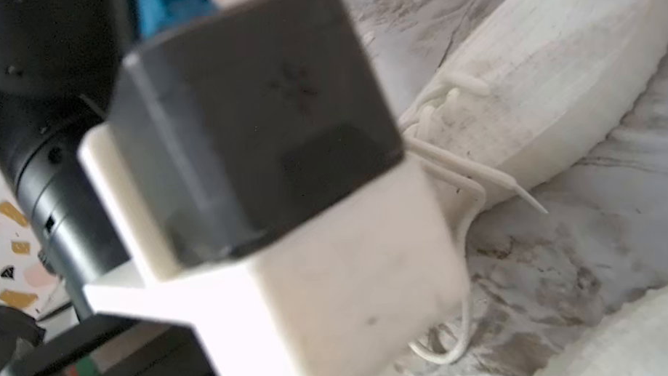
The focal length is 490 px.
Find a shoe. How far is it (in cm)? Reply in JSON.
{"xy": [546, 75], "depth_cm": 20.2}
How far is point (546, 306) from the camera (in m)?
0.205
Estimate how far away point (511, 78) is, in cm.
20.8
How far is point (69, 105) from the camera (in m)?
0.145
